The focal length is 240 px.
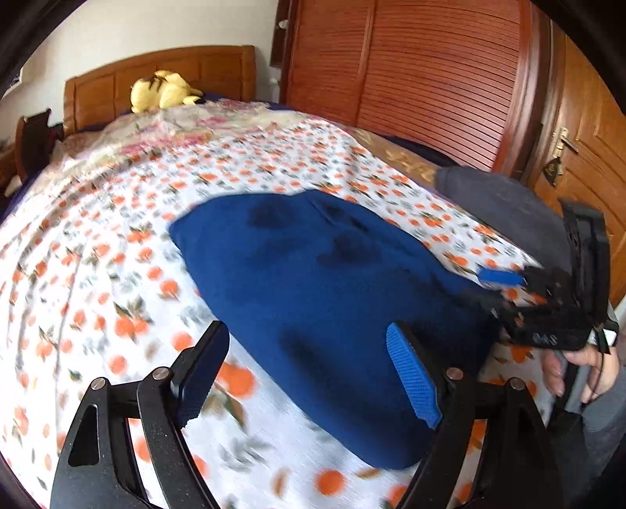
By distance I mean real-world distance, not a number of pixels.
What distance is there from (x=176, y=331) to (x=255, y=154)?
18.24 inches

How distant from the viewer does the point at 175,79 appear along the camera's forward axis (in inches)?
34.64

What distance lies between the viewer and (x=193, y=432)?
0.13 meters

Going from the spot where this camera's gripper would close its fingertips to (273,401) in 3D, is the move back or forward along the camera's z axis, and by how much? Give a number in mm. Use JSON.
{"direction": "forward", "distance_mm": 27}

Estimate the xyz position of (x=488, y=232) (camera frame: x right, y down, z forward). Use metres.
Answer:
(0.331, -0.057, 0.353)

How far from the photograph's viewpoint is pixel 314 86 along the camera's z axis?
3.353 feet

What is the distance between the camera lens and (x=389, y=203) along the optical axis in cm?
40.3

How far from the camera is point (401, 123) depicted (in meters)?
0.74

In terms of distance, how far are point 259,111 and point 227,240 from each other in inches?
42.75

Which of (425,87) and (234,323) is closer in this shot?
(234,323)

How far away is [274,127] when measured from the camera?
0.72 metres

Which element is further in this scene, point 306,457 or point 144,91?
point 144,91

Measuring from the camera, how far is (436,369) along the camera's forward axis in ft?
0.24

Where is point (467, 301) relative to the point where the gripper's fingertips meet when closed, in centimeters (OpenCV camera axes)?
(13.0, -0.4, 3.4)

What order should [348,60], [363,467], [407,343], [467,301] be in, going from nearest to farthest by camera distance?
1. [407,343]
2. [363,467]
3. [467,301]
4. [348,60]

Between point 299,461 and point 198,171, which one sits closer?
point 299,461

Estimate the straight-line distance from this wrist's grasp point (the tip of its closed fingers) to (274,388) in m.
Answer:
0.07

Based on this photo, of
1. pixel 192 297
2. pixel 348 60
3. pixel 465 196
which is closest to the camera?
pixel 192 297

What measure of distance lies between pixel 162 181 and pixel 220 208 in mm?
278

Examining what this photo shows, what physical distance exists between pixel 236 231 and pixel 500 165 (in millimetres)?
764

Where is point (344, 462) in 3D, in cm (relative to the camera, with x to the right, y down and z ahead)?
(2.5, 13.7, 12.3)

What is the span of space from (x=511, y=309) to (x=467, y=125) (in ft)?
2.35

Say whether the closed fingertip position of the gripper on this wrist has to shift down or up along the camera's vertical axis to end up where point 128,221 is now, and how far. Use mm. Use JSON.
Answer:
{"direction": "up", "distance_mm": 102}

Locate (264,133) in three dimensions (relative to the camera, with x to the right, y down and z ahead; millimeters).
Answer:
(-139, -406, 668)

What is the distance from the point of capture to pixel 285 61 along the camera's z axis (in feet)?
3.51

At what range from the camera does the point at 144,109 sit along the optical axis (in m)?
0.89

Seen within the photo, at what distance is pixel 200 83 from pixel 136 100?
452 mm
